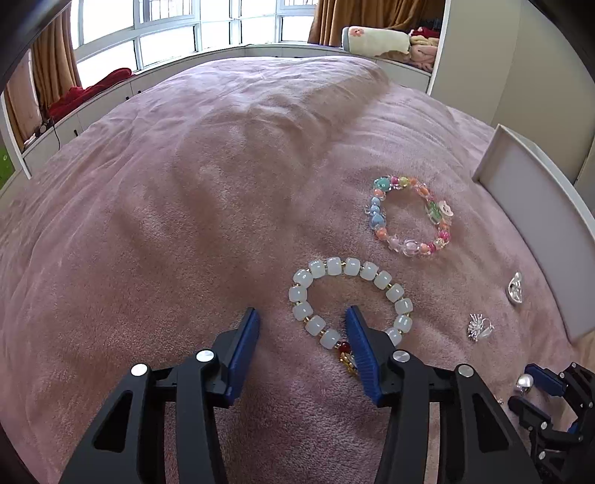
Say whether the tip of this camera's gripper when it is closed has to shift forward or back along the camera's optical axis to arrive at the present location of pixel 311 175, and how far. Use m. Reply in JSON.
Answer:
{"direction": "forward", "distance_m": 0.044}

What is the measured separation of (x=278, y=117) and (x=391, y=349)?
0.210 metres

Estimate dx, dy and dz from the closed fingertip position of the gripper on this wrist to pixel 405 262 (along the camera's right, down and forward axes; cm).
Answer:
(6.7, -3.1, 0.3)

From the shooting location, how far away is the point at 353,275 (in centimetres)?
12.8

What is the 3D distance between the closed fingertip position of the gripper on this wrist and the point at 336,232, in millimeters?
57

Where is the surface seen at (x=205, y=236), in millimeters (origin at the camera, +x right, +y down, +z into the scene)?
(-54, -12, 123)

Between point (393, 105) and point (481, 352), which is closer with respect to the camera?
point (481, 352)

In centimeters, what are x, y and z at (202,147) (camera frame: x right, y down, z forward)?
(-7.7, -8.7, 15.5)

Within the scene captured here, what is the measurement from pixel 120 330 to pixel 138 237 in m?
0.055

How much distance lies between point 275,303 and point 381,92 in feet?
1.596

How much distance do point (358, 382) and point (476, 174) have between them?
31.8cm

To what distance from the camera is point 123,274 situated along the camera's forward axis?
0.099 m

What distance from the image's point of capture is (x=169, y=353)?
0.090m

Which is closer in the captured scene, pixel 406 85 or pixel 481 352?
pixel 481 352

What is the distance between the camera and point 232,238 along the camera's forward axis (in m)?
0.128

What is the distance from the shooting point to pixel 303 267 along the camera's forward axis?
12.9 cm

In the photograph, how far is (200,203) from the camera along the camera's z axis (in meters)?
0.131

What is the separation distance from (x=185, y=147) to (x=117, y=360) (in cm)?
16.1

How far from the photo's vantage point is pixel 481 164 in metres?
0.221

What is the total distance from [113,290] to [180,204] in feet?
0.219

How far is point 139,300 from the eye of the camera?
3.78 inches

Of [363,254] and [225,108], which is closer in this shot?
[363,254]

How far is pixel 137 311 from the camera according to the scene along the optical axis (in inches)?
3.68

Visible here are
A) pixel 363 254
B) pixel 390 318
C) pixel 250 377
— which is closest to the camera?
pixel 250 377

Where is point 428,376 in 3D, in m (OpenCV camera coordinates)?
(0.045, 0.042, 0.062)

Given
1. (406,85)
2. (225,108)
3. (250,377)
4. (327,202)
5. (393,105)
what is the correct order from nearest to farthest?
(250,377) < (327,202) < (225,108) < (393,105) < (406,85)

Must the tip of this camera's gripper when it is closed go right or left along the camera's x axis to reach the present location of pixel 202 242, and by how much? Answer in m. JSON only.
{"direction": "left", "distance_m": 0.055}
